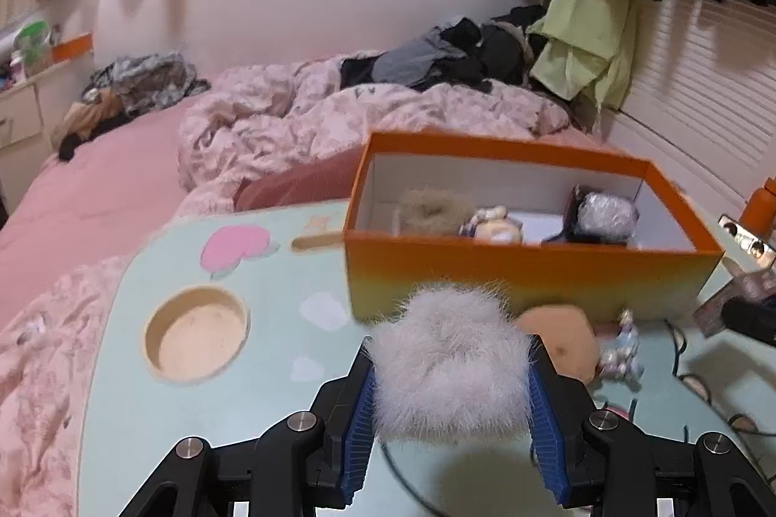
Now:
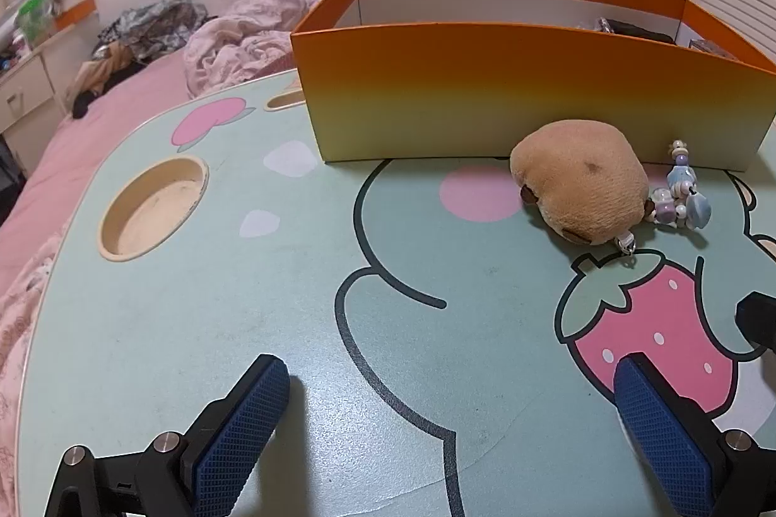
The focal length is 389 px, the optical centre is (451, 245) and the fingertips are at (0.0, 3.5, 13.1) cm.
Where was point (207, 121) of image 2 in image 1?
[234, 249]
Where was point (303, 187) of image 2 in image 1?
[338, 341]
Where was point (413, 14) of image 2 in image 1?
[418, 176]
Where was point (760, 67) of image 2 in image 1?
[698, 247]
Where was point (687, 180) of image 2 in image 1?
[629, 346]
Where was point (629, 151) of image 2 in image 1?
[588, 332]
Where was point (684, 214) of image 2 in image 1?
[624, 371]
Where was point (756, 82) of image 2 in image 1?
[693, 263]
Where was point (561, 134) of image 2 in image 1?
[540, 323]
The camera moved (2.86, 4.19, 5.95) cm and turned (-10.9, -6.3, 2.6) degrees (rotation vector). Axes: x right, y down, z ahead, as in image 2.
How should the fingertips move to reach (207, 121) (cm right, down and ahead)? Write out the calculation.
In image 1: (234, 249)
Lens distortion: too large to triangulate
Depth ≈ 21.4 cm
Right of the camera ≈ -16.4 cm
Down from the camera ≈ -8.3 cm
From the fingertips = (right, down, depth) - fingertips = (-16.4, -8.3, 21.4) - (0.0, 3.5, 13.1) = (-16.4, -11.8, 8.3) cm
Is that point where the fingertips would close? no
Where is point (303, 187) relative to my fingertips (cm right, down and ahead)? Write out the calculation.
In image 1: (338, 341)
Lens distortion: small
With the camera's turn undone = (338, 341) rotated by (10.9, 6.3, -2.6) degrees = (388, 267)
Parallax in x = 388 - 303 = 85 px
Pixels from centre = 388 - 451 = -63 px
Depth = (focal length * move right - pixels from centre * move ahead) / parallax = (389 * 2.86 - (-63) * 5.95) / 85 = (1112.54 - (-374.85)) / 85 = 1487.39 / 85 = 17.5 cm
Right of the camera ≈ -7.0 cm
Down from the camera ≈ -2.8 cm
From the fingertips = (right, down, depth) - fingertips = (-7.0, -2.8, 17.5) - (0.0, 3.5, 13.1) = (-7.0, -6.3, 4.4) cm
Is that point where the fingertips would close? no
